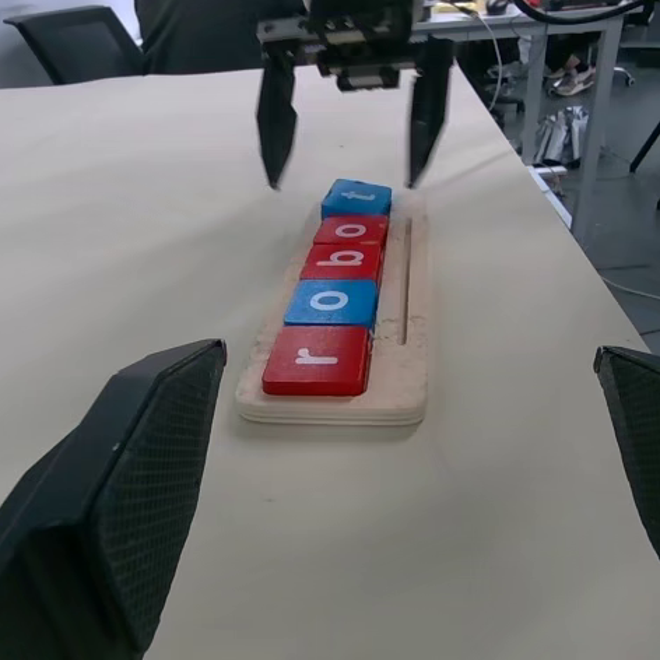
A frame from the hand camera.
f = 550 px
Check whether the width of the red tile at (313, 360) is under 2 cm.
No
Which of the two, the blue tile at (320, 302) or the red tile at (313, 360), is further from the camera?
blue tile
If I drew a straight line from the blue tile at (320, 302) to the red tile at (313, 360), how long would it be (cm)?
3.4
